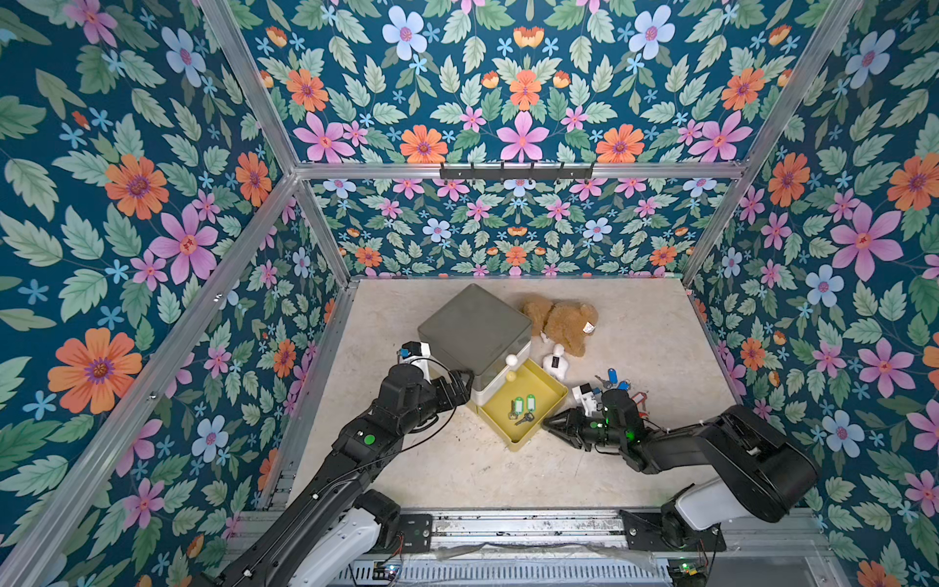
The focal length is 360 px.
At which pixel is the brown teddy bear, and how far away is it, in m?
(566, 324), 0.970 m
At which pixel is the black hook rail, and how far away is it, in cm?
(473, 174), 94.0 cm
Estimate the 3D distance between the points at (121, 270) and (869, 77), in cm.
131.7
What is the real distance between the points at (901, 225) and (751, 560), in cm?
68.1
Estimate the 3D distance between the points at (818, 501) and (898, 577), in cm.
15.9
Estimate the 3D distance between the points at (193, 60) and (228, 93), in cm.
8.3
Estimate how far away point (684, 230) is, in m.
1.118
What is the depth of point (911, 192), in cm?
59.0
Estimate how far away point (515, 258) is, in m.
1.215
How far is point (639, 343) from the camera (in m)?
1.077
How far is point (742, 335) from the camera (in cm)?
101.0
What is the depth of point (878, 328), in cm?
64.7
